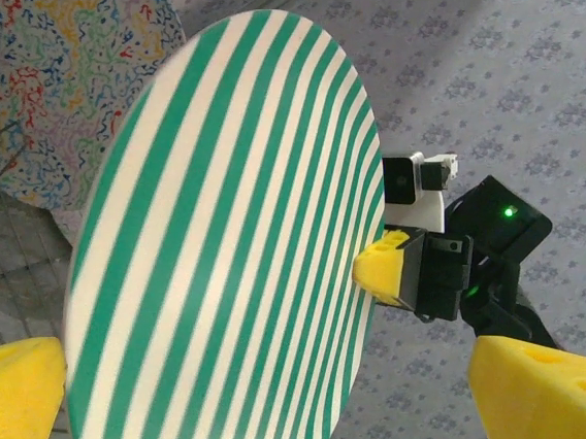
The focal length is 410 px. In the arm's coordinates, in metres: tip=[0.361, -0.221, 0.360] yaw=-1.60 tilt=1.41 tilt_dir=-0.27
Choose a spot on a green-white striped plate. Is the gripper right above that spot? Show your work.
Green-white striped plate: pixel (218, 314)
Where the gripper would land: (107, 409)
Error right in the picture ≈ 0.028 m
Error up in the picture ≈ 0.042 m
Picture right, in the arm's axes = (cos(yaw), sin(yaw)) = (cos(-1.60), sin(-1.60)) = (-0.029, -1.000)
Picture up, in the arm's axes = (-sin(yaw), cos(yaw)) = (1.000, -0.029)
Move = error right · picture right + error up · picture up = 0.028 · (-0.029, -1.000) + 0.042 · (1.000, -0.029) = (0.041, -0.029) m
Target = tip + move = (0.361, -0.221) + (0.041, -0.029) = (0.402, -0.250) m
Length of the move = √(0.041² + (-0.029)²) = 0.050 m
Lined up (within 0.02 m)? 0.050 ≥ 0.02, so no
